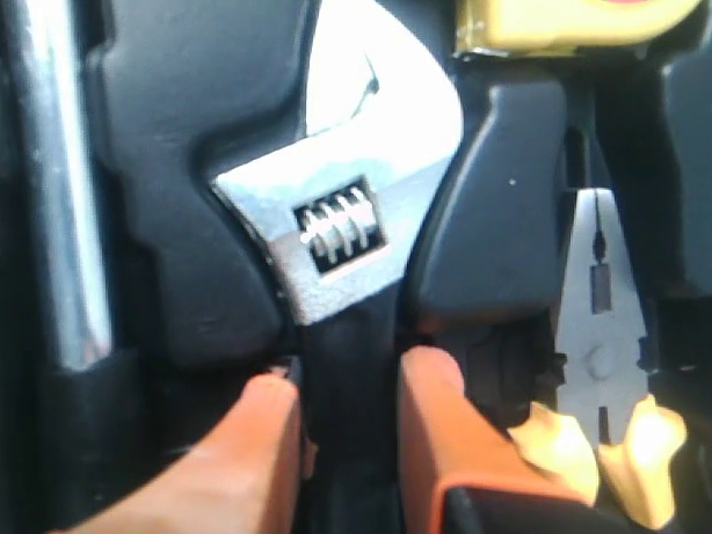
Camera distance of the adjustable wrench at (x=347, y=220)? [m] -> 0.101 meters
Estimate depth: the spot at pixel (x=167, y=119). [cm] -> 9.0 centimeters
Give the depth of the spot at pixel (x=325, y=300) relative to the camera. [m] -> 0.105 meters
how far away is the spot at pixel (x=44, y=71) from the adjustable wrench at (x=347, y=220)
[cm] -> 5.4 centimeters
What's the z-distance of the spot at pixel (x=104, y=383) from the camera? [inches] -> 3.9 inches
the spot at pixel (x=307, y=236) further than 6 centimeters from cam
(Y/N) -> Y
